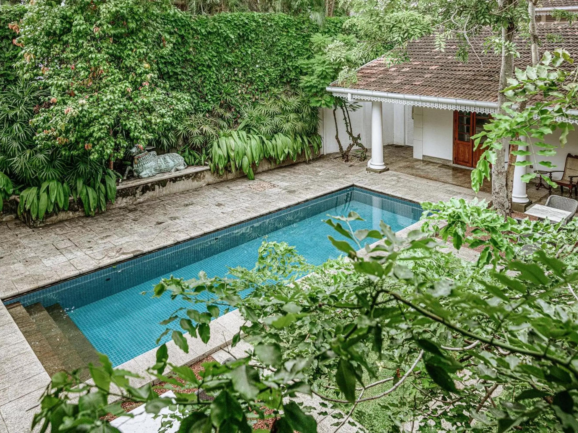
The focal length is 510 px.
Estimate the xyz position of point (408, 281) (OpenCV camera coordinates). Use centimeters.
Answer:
(30, 17, 129)

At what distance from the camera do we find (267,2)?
20.3 meters

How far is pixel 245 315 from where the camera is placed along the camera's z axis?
169cm

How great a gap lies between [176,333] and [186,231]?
902 centimetres

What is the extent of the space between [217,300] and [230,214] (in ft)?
30.3

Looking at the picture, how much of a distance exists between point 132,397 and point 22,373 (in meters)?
5.66

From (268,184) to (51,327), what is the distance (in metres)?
7.16

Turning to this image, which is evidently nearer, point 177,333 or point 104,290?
point 177,333

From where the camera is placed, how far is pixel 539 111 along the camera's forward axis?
6.56ft

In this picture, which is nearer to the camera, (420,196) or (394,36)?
(394,36)

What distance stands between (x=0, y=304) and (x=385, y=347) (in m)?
7.37

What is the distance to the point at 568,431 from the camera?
1.04 metres

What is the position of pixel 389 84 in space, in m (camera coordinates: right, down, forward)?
(2.57, -3.37, 12.90)

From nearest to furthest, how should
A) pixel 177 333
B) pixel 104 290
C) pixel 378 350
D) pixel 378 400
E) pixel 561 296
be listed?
1. pixel 378 350
2. pixel 177 333
3. pixel 561 296
4. pixel 378 400
5. pixel 104 290

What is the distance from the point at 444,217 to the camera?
3.01 metres

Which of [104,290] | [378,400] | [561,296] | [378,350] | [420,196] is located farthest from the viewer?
[420,196]

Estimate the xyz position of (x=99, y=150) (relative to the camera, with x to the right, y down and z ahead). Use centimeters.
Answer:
(-390, -136, 1038)

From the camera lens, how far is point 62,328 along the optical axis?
735 cm

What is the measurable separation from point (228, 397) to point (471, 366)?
1152mm

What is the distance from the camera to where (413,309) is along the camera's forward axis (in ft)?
5.08

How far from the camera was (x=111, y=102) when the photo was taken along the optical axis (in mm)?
10187

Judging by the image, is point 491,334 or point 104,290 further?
point 104,290

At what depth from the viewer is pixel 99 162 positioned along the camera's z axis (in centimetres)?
1148
